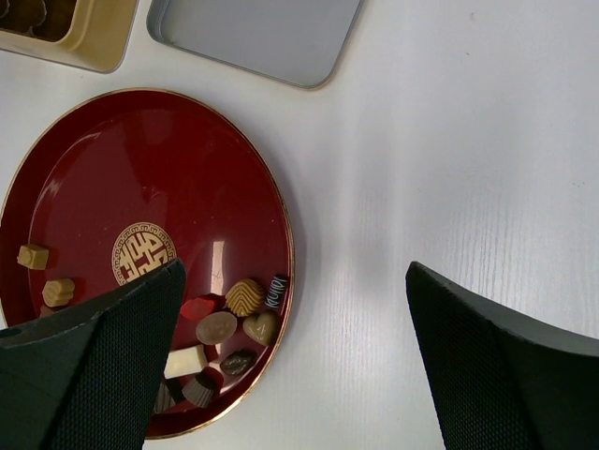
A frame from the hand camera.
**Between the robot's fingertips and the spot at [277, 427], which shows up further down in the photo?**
The spot at [277, 427]

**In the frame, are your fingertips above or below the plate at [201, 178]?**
Below

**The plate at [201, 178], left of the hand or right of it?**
Left

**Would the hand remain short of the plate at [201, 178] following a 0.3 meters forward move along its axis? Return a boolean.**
False

